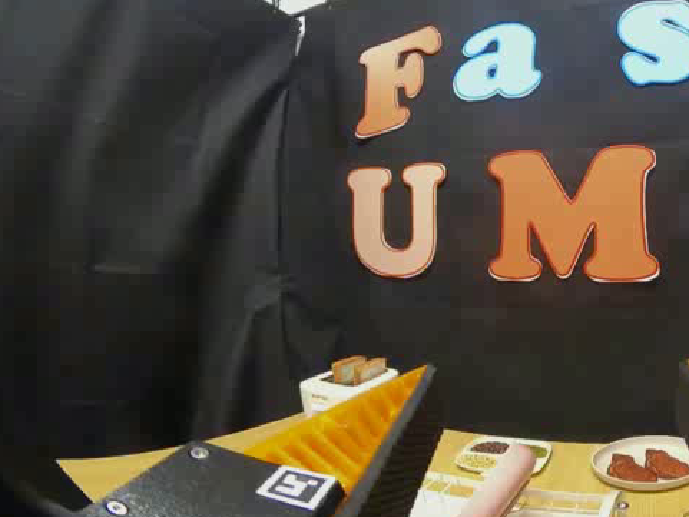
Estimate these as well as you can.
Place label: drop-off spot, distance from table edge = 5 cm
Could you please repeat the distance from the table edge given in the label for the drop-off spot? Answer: The label gives a distance of 5 cm from the table edge.
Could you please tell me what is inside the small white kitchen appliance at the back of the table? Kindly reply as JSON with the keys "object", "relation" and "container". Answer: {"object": "slices of bread", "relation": "in", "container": "toaster"}
Where along the depth axis is the toaster near column 345, row 383, counting from the camera? Answer in millimeters. Leave out the unit. Answer: 828
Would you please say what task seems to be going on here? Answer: A robotic or hand-held gripper seems to be handling items on a table set with food.
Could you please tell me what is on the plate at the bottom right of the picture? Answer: It looks like pieces of brown, cooked meat.
Tell me how far into the scene the spot at column 566, row 143 sits, measured from the camera. Answer in millimeters. Leave out the unit. Answer: 837
Is the spot at column 391, row 361 more remote from the camera than the spot at column 282, row 315? Answer: No
